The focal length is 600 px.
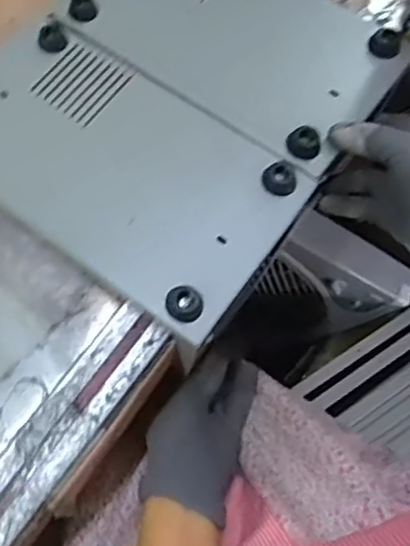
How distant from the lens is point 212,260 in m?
0.424

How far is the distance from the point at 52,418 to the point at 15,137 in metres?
0.213

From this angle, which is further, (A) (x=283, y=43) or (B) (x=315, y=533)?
(A) (x=283, y=43)

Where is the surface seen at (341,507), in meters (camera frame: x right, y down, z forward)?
(0.093, 0.165, 0.457)

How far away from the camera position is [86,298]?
0.422 metres

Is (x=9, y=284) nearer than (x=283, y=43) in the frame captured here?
Yes

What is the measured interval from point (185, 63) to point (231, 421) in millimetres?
300

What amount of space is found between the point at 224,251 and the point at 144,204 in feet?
0.223

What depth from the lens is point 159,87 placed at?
46.6 centimetres

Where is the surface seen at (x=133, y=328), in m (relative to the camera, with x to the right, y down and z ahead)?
(-0.051, 0.038, 0.418)

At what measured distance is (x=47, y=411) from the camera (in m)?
0.392

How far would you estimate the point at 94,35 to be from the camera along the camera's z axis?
47.7 centimetres

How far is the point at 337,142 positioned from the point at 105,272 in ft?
0.638

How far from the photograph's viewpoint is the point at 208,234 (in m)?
0.432

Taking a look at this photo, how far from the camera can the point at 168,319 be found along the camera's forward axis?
0.407 metres

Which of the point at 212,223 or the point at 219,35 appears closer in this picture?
the point at 212,223

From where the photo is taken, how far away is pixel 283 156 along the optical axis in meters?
0.457

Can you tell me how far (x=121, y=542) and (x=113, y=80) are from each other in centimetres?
36.4

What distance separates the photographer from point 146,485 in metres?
0.450

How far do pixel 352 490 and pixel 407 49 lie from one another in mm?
341

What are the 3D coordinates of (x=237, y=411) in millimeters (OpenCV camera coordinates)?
(24, 118, 535)
